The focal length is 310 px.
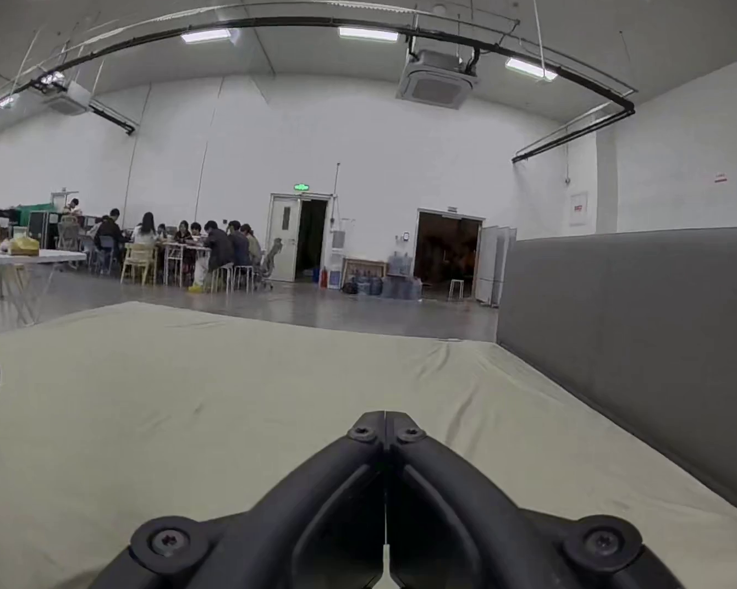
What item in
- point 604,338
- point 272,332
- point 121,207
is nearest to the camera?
point 604,338

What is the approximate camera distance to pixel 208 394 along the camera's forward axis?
682mm

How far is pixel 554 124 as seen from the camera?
6960 millimetres

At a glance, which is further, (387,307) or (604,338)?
(387,307)

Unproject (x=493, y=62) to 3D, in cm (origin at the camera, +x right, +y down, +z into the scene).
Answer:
(266.8, -501.3, 515.0)

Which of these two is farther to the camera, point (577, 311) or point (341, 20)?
point (341, 20)

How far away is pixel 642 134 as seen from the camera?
480.3 cm

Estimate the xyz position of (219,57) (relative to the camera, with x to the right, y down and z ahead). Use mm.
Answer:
(-3684, -5605, 5537)

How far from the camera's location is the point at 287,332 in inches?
52.66

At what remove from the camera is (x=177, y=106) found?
6.414 m

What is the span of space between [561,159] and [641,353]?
29.489ft

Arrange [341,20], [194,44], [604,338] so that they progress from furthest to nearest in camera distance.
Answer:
[194,44], [341,20], [604,338]

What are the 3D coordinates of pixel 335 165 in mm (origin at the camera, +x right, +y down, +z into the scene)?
(-806, -3036, 6922)

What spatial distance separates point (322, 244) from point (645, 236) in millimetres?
7067

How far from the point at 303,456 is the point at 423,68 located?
4.285 meters

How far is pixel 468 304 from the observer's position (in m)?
6.886

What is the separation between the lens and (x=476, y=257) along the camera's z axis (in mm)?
7392

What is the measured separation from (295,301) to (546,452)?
4.813 meters

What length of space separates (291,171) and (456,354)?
22.403 feet

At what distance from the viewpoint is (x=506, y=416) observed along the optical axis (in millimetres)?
716

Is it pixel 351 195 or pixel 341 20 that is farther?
pixel 351 195

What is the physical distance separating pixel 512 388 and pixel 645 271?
1.743ft

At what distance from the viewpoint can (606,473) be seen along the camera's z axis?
42.9 cm
